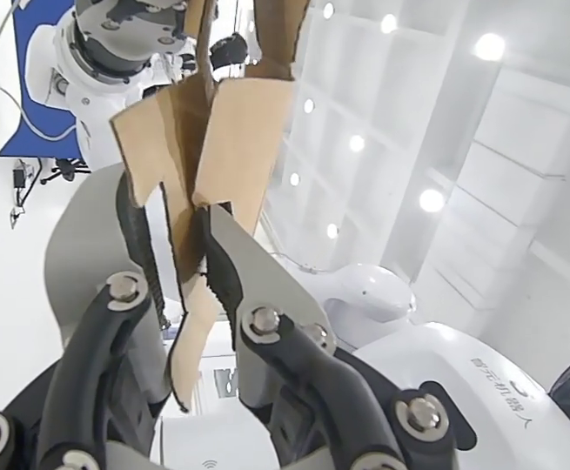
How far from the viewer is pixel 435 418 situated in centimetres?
8.0

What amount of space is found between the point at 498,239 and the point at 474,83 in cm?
187.7

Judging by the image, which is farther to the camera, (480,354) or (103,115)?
(480,354)

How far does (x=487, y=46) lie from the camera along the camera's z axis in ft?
15.56

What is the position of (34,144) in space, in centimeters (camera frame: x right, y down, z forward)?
(-71.8, -26.0, 109.3)

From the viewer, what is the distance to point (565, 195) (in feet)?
14.96

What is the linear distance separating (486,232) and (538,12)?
2413 millimetres

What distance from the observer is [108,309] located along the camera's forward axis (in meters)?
0.08

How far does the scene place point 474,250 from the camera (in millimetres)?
5253

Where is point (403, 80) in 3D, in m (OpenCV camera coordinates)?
(1.544, -2.022, 5.565)

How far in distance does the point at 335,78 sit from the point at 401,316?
644.4 centimetres

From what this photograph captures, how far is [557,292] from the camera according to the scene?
15.303 feet

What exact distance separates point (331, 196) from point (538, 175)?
2866mm

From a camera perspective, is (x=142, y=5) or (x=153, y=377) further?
(x=142, y=5)

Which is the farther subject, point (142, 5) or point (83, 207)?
point (142, 5)

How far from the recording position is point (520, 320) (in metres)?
4.98

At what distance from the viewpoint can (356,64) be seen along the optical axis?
20.229ft

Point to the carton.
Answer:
(241, 132)
